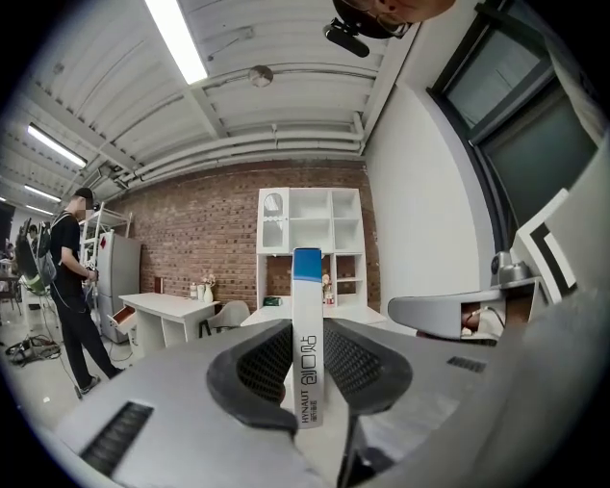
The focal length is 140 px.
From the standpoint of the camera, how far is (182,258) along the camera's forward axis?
1.597m

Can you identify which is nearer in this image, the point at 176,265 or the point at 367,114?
the point at 367,114

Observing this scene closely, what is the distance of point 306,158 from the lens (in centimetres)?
185.0

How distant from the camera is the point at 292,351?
96 mm

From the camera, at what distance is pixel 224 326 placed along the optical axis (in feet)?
4.233

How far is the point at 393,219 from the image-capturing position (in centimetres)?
134.9

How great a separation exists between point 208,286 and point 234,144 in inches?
69.89

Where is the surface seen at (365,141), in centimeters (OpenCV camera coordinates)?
(75.5, -129.8, 151.7)

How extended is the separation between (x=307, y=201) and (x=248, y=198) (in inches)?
29.74

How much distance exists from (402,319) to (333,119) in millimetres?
2258

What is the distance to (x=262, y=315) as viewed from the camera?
1.085 metres

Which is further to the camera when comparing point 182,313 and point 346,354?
point 182,313

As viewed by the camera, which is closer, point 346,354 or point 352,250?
point 346,354

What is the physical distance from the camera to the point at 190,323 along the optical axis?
986 millimetres

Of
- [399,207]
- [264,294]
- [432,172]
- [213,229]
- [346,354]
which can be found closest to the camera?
[346,354]

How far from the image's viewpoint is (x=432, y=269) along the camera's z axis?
0.871 meters

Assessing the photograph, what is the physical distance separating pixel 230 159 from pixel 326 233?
5.279ft

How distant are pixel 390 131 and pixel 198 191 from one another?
2.549 meters

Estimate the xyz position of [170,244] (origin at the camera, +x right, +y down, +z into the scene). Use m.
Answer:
(-1.897, 0.015, 1.618)

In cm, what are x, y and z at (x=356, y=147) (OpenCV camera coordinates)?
(64.0, -120.1, 155.2)

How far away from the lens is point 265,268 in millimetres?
1548

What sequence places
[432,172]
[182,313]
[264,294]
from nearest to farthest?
[432,172] < [182,313] < [264,294]

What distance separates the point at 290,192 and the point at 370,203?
106.5 centimetres
